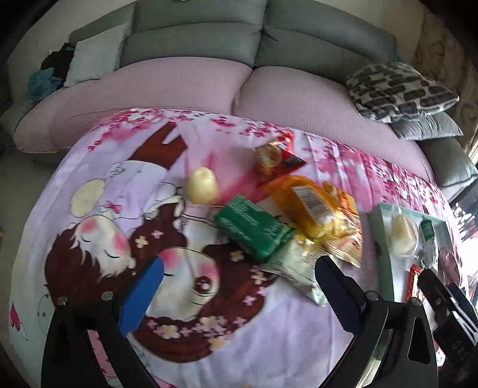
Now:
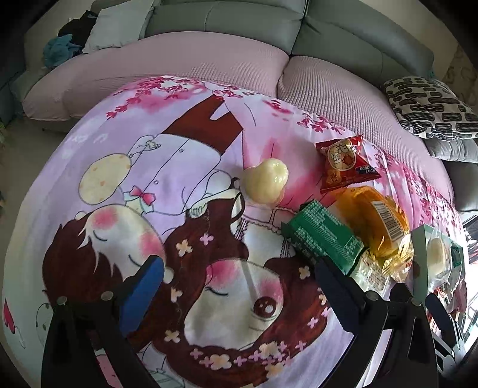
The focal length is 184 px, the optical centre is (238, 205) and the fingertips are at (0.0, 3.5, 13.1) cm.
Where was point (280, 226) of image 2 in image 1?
[214, 219]
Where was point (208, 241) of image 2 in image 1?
[158, 235]
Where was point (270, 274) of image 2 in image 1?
[206, 258]
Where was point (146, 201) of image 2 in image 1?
[115, 210]
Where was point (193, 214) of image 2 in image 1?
[147, 217]
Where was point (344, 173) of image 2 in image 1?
[273, 168]
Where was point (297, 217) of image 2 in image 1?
[222, 210]
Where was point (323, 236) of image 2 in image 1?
[244, 222]
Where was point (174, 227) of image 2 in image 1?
[135, 227]
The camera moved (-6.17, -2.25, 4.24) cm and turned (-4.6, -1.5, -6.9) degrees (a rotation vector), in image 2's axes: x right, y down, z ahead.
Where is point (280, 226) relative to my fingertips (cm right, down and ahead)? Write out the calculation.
In image 1: (214, 219)
Lens distortion: small
Corrected for the turn = (214, 219) rotated by (4.6, 1.5, 6.9) degrees = (218, 202)
Disparity in x = 218 − 280 = -62 px
Pixels from centre = 218 − 238 = -20 px
Depth = (focal length × move right − pixels from centre × move ahead) ÷ disparity = (184 × (-6.17) − (-20) × 4.24) ÷ (-62) = (-1135.28 − (-84.8)) ÷ (-62) = -1050.48 ÷ (-62) = 16.9 cm
Right of the camera = (x − centre x) × depth ÷ focal length = (280 − 238) × 16.9 ÷ 184 = 3.9 cm
Down from the camera = (y − centre y) × depth ÷ focal length = (226 − 205) × 16.9 ÷ 184 = 1.9 cm
Offset = (right, down, depth) − fingertips = (3.9, 1.9, 16.9) − (0.0, 3.5, 13.1) = (3.9, -1.6, 3.8) cm
Would the fingertips close on that exact spot? no
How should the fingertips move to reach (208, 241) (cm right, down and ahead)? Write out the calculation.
In image 1: (158, 235)
Lens distortion: too large to triangulate
Depth ≈ 15.2 cm
Right of the camera = (x − centre x) × depth ÷ focal length = (208 − 238) × 15.2 ÷ 184 = -2.5 cm
Down from the camera = (y − centre y) × depth ÷ focal length = (241 − 205) × 15.2 ÷ 184 = 3.0 cm
Offset = (right, down, depth) − fingertips = (-2.5, 3.0, 15.2) − (0.0, 3.5, 13.1) = (-2.5, -0.5, 2.1) cm
Would the fingertips close on that exact spot? no
